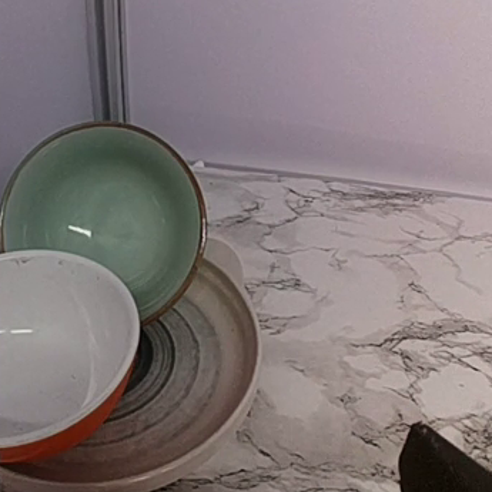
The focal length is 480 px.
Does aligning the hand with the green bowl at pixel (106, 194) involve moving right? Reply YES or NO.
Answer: NO.
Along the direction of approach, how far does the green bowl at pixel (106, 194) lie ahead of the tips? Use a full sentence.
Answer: The remaining forward travel before the fingers are even with the green bowl at pixel (106, 194) is 20.5 centimetres.
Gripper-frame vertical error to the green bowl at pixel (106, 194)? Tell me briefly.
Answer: Go 2.4 centimetres down.
